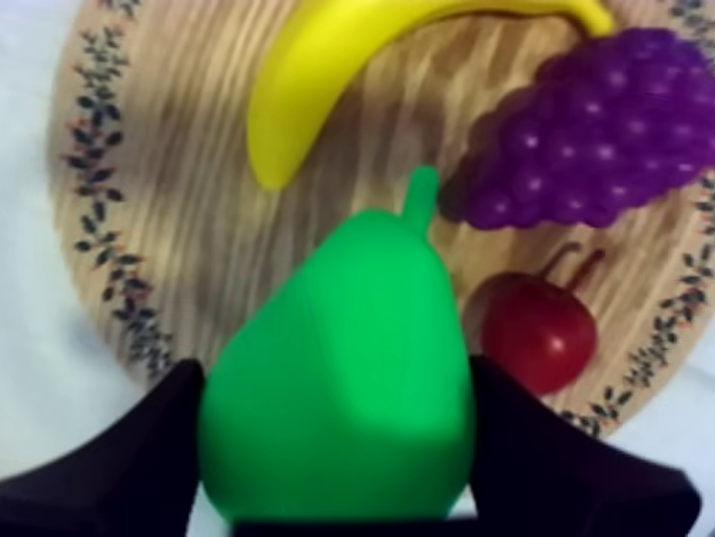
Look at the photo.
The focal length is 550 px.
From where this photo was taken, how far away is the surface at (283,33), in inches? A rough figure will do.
7
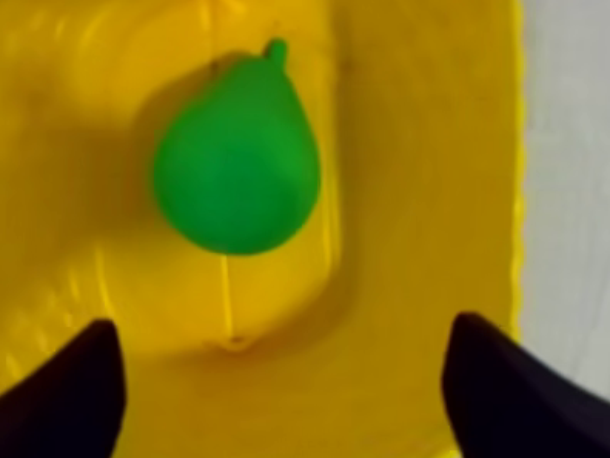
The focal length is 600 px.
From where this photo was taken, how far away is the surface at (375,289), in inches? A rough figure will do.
11
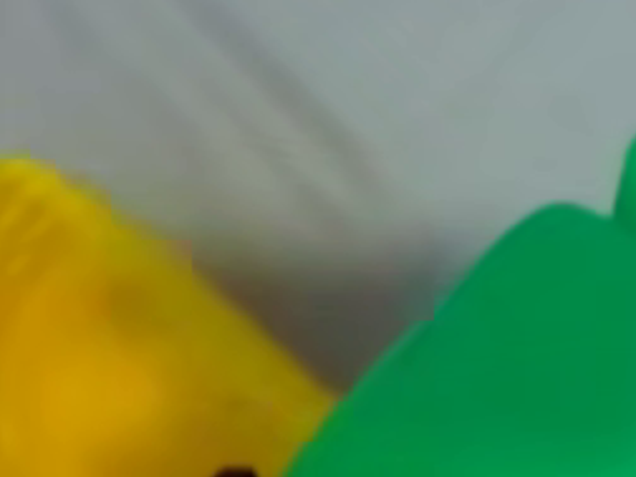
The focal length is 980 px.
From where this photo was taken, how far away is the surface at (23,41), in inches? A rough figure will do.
18
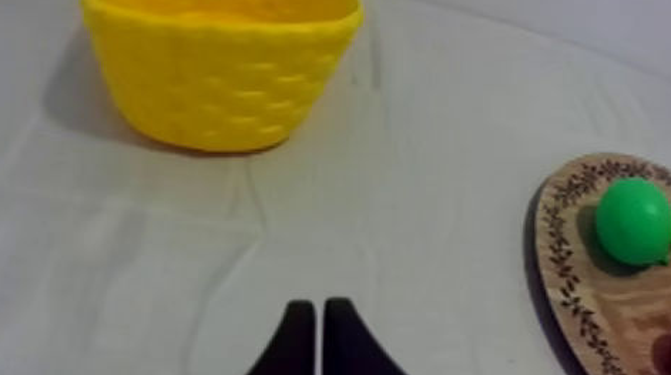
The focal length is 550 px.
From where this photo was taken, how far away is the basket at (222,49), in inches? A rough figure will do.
13
